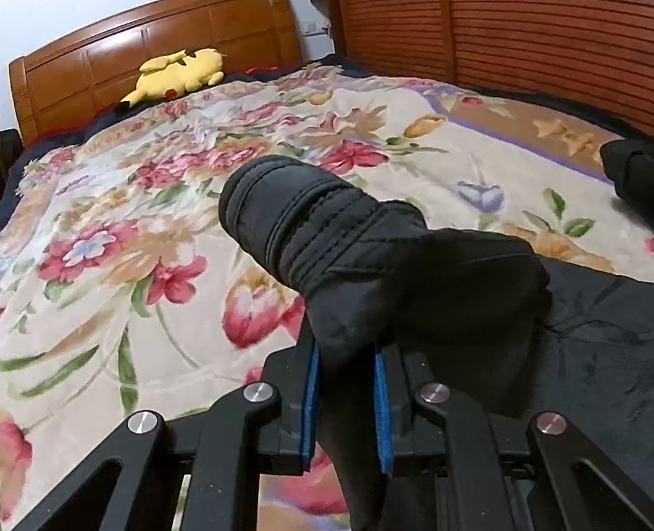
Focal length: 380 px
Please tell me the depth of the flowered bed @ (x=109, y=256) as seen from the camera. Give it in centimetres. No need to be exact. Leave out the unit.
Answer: 53
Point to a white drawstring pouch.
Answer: No white drawstring pouch visible.
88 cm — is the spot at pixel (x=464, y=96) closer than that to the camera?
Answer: Yep.
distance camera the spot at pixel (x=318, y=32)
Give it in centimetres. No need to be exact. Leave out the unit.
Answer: 173
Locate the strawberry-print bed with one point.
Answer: No strawberry-print bed visible.
